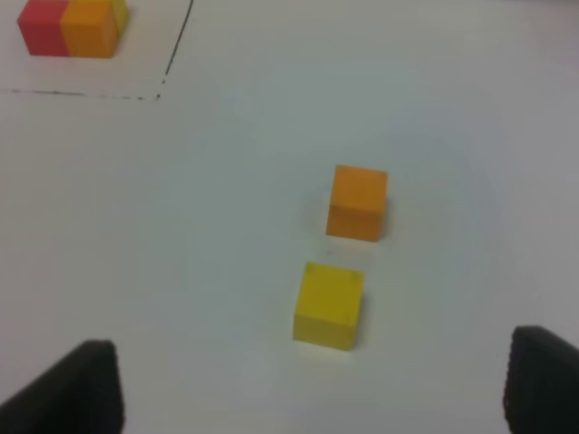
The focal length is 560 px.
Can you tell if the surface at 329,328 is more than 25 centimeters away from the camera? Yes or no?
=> yes
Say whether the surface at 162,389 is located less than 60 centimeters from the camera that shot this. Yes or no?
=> yes
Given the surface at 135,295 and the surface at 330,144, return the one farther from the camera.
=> surface at 330,144
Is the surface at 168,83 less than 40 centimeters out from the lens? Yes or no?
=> no
